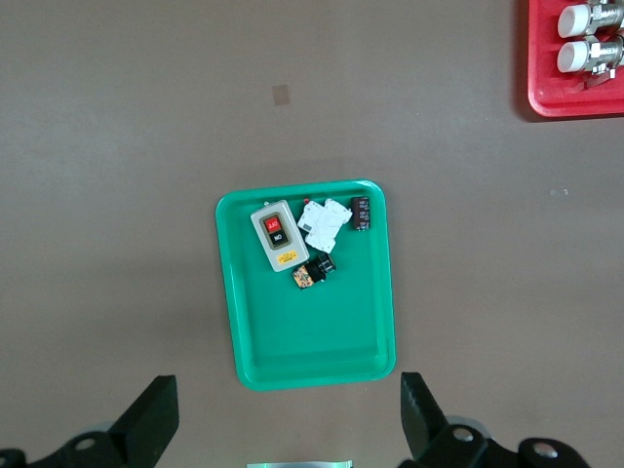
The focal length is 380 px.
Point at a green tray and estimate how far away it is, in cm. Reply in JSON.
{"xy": [312, 352], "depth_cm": 65.0}
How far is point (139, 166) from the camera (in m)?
0.601
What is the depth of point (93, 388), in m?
0.657
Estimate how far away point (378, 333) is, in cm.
64.2
